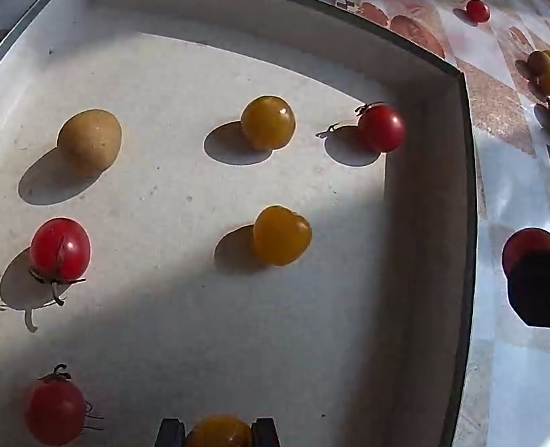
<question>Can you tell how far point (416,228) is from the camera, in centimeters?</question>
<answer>18.8 cm</answer>
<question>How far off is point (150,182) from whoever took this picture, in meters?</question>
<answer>0.159 m</answer>
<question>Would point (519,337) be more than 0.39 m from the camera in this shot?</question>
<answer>No</answer>
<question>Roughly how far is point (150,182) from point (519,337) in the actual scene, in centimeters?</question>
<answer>19.8 cm</answer>
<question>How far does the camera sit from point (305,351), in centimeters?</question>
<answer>14.9 cm</answer>
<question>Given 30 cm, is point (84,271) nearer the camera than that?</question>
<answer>Yes</answer>
